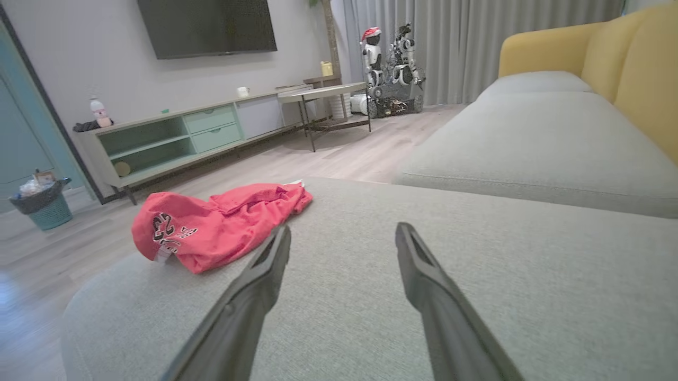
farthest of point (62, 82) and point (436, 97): Point (436, 97).
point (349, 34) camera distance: 366 centimeters.
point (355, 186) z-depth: 50 centimeters.
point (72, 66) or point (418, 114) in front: Point (72, 66).
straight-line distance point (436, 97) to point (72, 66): 361 centimeters.
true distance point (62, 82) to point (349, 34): 333 centimeters.
